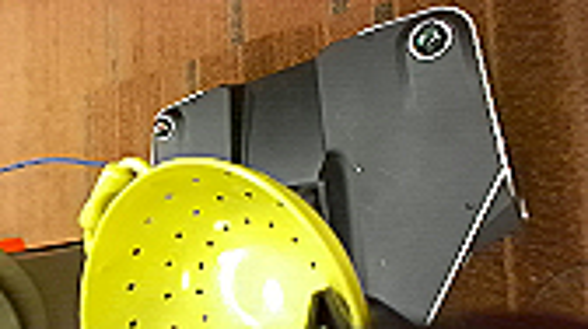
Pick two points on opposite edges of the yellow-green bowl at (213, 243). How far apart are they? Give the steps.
True size ≈ 10.4 cm
Endpoints: (85, 243), (337, 243)
Size in pixels = 337 - 85 = 252 px
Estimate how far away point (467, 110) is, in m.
0.40
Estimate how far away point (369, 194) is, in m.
0.44
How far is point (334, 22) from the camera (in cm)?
79.8
